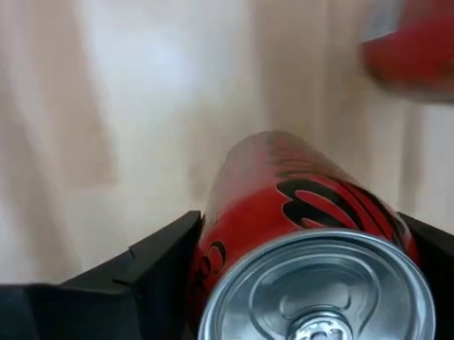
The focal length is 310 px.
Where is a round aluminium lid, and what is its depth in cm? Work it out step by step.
Pixel: (327, 284)
Edges: (218, 284), (426, 284)
Apparent span = 426 − 218 = 208 px
Real span ≈ 5.1 cm
Depth = focal length × real span / apparent span = 310 × 5.1 / 208 = 7.6 cm
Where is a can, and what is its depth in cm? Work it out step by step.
Pixel: (305, 272)
Edges: (201, 236), (411, 236)
Apparent span = 411 − 201 = 210 px
Real span ≈ 5.5 cm
Depth = focal length × real span / apparent span = 310 × 5.5 / 210 = 8.1 cm
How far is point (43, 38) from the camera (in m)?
0.169
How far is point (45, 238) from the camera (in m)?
0.203
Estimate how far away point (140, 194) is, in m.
0.199
